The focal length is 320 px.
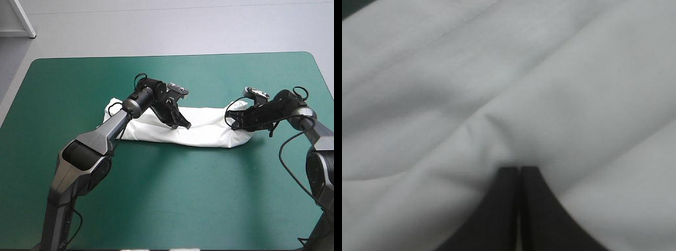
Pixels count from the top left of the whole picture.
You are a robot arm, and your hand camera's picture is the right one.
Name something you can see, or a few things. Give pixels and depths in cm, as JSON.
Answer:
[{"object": "white T-shirt", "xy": [573, 61], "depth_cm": 12.2}]

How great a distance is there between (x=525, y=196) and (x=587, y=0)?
0.08 metres

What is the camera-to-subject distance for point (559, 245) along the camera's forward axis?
0.235 feet

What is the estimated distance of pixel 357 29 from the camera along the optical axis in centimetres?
11.3

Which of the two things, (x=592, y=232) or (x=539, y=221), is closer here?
(x=539, y=221)

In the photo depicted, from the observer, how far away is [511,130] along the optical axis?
122mm

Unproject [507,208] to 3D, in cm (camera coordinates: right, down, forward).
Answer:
(0.0, 2.2, 8.8)

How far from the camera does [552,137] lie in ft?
0.41

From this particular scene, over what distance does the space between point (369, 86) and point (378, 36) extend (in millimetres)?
18

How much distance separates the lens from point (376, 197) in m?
0.12

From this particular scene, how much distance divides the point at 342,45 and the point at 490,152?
64mm

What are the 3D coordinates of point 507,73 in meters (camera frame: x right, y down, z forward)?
(0.000, -0.020, 0.122)

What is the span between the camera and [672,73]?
12.6 cm

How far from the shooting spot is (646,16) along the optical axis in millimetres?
123

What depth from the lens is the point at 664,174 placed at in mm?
134

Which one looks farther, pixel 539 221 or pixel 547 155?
pixel 547 155

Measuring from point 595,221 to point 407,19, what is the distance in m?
0.11
